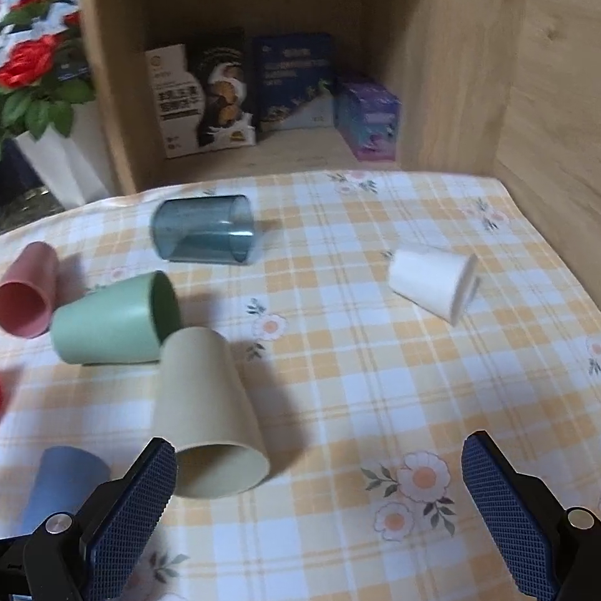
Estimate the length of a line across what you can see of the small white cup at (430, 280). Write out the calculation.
True size ≈ 5.4 cm
Edge pixels: (417, 304), (447, 250)
Size in the image = √((447 - 417)² + (304 - 250)²) = 62 px
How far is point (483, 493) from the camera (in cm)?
9.4
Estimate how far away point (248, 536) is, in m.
0.223
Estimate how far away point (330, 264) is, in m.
0.389
